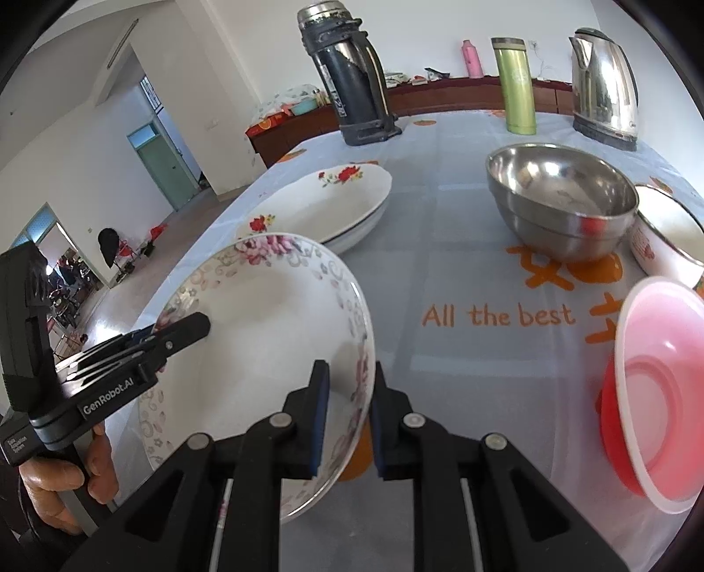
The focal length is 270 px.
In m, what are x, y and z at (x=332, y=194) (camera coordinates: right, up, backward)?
(-0.014, 0.127, -0.305)

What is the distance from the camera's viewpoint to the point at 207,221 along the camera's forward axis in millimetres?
3262

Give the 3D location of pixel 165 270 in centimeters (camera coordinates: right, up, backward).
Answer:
(-218.7, 37.2, -276.0)

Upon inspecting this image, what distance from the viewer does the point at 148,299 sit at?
242.5 centimetres

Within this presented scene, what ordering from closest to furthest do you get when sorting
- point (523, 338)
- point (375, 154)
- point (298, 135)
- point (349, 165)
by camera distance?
point (523, 338) → point (349, 165) → point (375, 154) → point (298, 135)

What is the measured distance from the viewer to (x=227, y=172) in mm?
3210

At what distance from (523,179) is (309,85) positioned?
2.758 metres

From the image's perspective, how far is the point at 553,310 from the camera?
13.4 cm

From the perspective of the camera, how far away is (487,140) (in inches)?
13.07

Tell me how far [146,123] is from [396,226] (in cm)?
611.6

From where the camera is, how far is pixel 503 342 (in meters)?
0.137

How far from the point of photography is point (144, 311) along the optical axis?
34.1 centimetres

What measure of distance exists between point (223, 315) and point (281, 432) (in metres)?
0.129

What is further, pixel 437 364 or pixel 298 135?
pixel 298 135

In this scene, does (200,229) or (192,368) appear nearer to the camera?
(192,368)

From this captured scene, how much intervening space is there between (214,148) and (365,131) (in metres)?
3.534

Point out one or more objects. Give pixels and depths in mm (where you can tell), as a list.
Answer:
- white bowl (669, 238)
- red plastic bowl (656, 387)
- steel bowl (563, 198): 148 mm

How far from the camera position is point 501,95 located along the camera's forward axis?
4.186 feet
